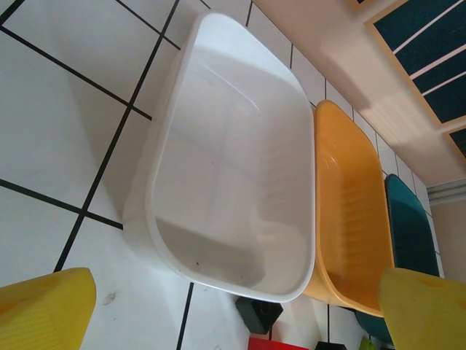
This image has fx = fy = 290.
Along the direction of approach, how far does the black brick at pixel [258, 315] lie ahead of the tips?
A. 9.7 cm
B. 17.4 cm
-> A
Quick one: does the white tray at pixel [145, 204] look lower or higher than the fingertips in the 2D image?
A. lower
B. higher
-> B
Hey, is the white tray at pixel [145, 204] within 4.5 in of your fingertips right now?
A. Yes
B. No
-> A
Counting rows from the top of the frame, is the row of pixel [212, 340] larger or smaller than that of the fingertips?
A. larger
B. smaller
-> A
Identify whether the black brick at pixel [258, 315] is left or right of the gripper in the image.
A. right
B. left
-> A
